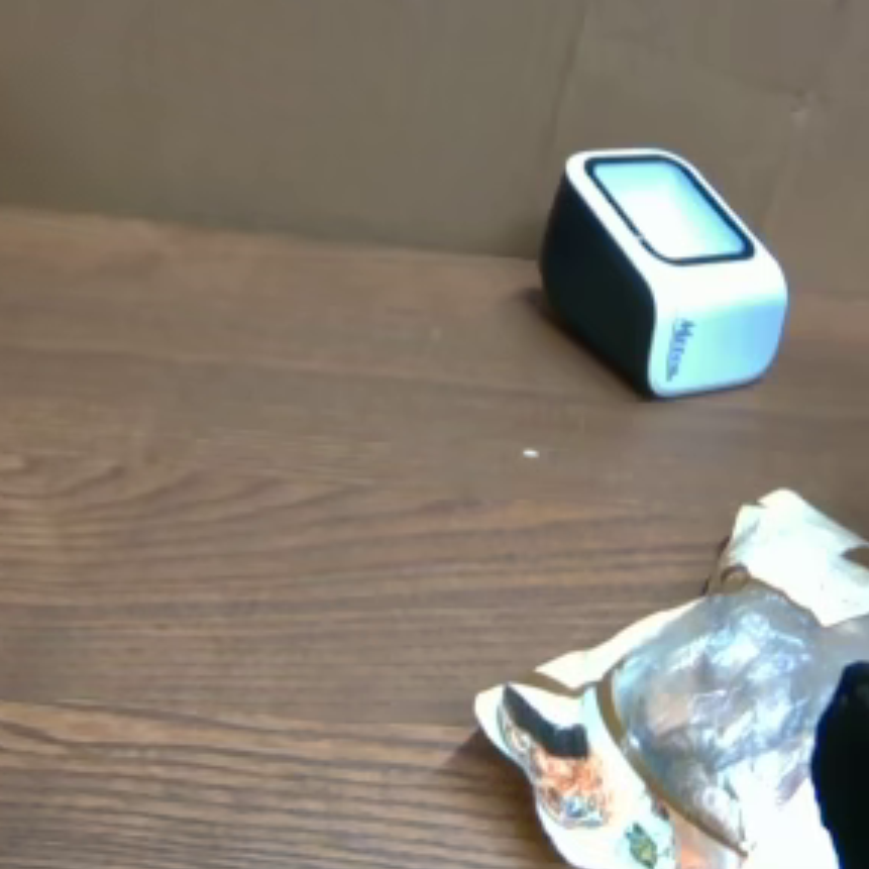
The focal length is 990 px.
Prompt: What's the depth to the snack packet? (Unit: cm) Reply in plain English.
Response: The snack packet appears at a camera distance of 28.3 cm.

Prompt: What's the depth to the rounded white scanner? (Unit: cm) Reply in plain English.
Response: The rounded white scanner appears at a camera distance of 47.3 cm.

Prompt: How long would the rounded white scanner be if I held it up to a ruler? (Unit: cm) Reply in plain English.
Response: From one end to the other, the rounded white scanner is roughly 14.2 cm.

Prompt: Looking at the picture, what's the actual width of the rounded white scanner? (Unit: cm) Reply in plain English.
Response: The true width of the rounded white scanner is 10.0 cm.

